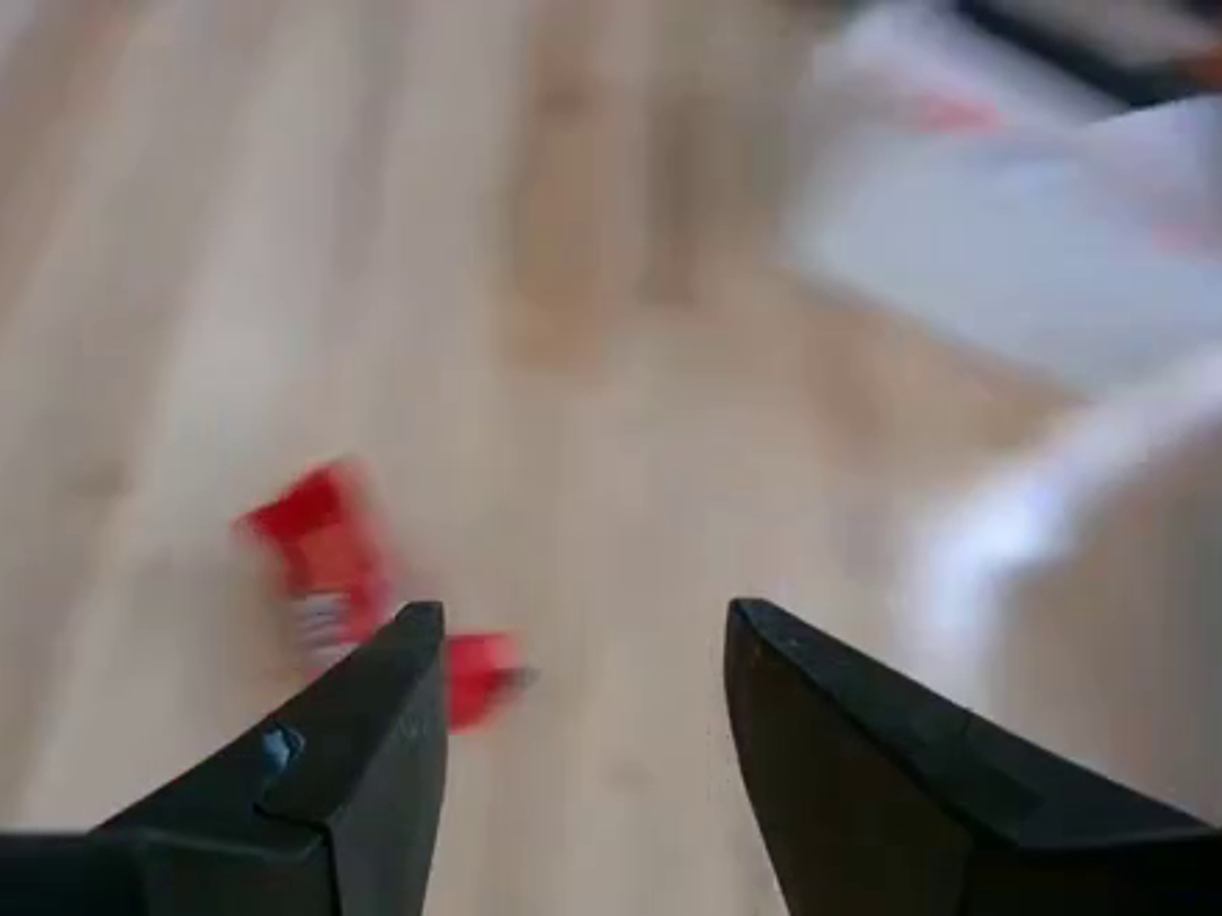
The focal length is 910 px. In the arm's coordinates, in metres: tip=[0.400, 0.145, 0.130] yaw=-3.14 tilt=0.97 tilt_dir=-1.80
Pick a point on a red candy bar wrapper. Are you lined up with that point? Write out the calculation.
Red candy bar wrapper: pixel (315, 524)
Where the gripper would land if lowered straight down: (391, 865)
Gap right in the picture ~ -0.031 m
Gap up in the picture ~ 0.074 m
Picture right, in the arm's axes = (cos(yaw), sin(yaw)) = (cos(-3.14), sin(-3.14)) = (-1.000, -0.002)
Picture up, in the arm's axes = (-sin(yaw), cos(yaw)) = (0.002, -1.000)
Move = gap right * picture right + gap up * picture up = -0.031 * (-1.000, -0.002) + 0.074 * (0.002, -1.000) = (0.031, -0.074) m
Target = tip + move = (0.400, 0.145) + (0.031, -0.074) = (0.431, 0.071) m
Length of the move = sqrt(0.031**2 + (-0.074)**2) = 0.080 m
Lined up (within 0.02 m)? 0.080 >= 0.02, so no
